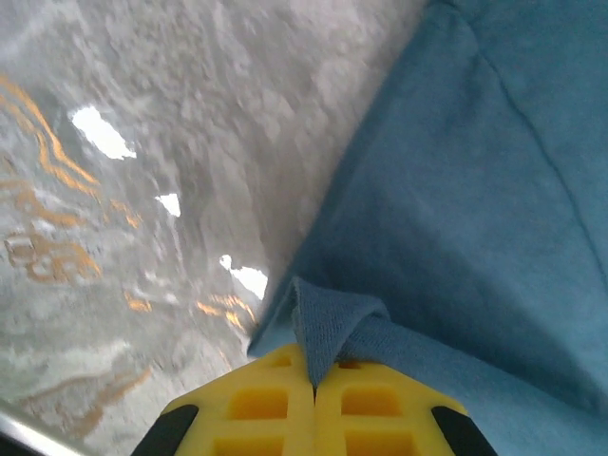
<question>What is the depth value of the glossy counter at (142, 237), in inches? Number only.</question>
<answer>4.2</answer>
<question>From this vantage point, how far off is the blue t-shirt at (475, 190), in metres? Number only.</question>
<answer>0.108</answer>
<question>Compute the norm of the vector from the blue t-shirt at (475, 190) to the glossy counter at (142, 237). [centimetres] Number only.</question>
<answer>9.7</answer>
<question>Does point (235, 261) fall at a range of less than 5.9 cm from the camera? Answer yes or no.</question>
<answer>no</answer>
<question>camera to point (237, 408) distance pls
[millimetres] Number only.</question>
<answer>68</answer>
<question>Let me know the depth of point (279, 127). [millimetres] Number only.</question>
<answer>98</answer>
